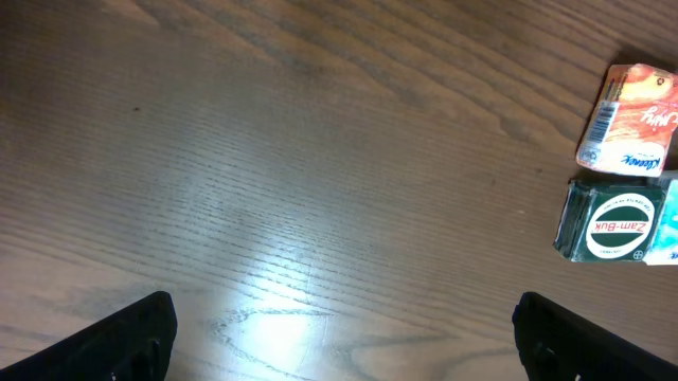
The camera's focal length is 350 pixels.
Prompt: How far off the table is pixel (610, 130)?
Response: Its height is 2 cm.

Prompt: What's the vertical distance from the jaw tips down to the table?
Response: I'd estimate 17 cm.

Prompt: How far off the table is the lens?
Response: It's 25 cm up.

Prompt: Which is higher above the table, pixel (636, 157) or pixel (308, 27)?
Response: It's pixel (636, 157).

